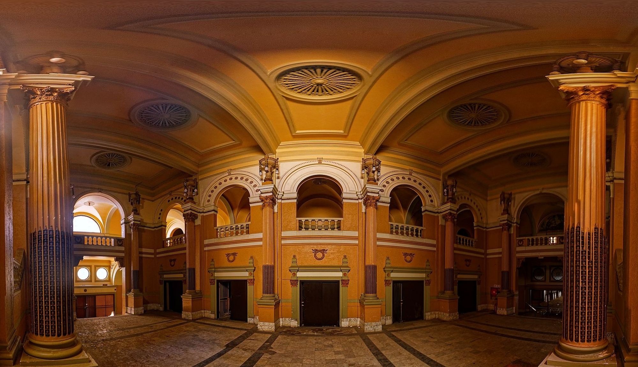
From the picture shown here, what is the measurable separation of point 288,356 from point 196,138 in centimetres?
751

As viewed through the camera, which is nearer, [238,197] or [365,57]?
[365,57]

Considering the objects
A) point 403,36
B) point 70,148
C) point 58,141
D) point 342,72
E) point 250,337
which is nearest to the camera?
point 58,141

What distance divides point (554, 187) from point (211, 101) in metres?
14.4

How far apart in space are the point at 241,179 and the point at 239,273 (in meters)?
3.22

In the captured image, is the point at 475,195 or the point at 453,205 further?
the point at 475,195

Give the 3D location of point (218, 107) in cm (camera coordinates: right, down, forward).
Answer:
(-256, -194, 984)

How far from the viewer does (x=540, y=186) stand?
648 inches

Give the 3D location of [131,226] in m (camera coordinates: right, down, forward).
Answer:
(-8.16, 1.87, 16.80)

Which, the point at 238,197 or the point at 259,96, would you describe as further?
the point at 238,197

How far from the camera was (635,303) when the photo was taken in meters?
6.00

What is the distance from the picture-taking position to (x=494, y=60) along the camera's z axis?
7574 mm

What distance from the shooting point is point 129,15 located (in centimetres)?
618

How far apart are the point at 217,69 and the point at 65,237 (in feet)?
14.9

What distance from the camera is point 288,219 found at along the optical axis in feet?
41.0

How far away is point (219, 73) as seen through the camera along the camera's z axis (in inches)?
343

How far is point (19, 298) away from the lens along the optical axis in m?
6.70

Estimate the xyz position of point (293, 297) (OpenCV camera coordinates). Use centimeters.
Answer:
(-81, 356, 1205)

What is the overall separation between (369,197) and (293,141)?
9.93 ft

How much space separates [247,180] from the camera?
13.3m

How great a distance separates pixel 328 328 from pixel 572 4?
9.81 m

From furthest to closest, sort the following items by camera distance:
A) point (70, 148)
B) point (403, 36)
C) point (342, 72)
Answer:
point (70, 148) > point (342, 72) > point (403, 36)

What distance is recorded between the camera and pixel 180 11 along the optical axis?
629 centimetres
